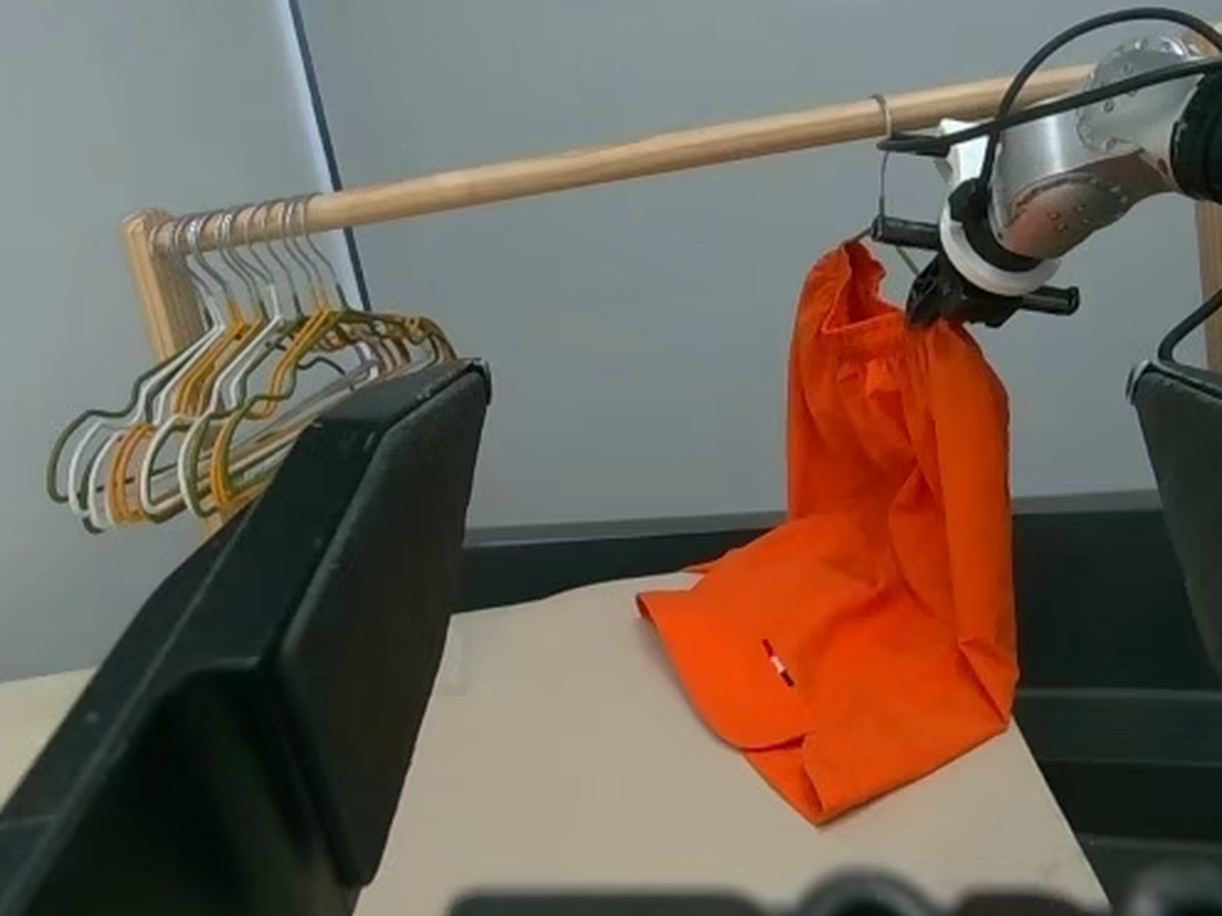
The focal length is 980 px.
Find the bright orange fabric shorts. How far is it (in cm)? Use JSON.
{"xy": [880, 539], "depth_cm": 62.2}
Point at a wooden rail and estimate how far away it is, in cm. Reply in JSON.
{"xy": [670, 156], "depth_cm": 64.2}
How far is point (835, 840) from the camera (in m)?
0.41
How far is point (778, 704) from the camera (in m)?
0.51
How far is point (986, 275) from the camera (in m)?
0.50
